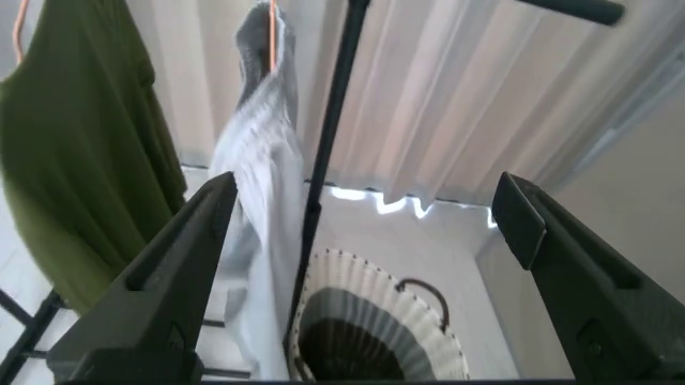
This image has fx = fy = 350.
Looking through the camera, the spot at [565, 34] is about 1.10 meters away.
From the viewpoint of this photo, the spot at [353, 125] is 1.33 meters away.
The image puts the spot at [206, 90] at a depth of 1.28 meters.
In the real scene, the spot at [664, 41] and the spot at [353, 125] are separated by 1.03 meters, point to point.
